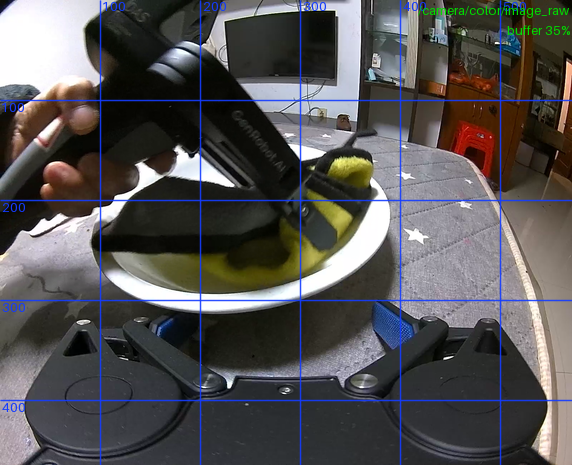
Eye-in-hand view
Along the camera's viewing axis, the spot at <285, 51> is one hundred ninety-four centimetres out.
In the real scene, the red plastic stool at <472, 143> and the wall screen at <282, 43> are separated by one hundred seventy-five centimetres, point to point.
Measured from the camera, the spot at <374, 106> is one hundred eighty-six centimetres away.
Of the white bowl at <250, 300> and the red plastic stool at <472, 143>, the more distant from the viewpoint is the red plastic stool.
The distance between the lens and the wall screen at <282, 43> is one hundred ninety centimetres.
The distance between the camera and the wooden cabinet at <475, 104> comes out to one hundred fifty-one centimetres.
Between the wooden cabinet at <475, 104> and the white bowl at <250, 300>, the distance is two hundred thirty-two centimetres.
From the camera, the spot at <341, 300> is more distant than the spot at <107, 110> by seven centimetres.
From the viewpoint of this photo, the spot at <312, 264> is sixteen centimetres away.
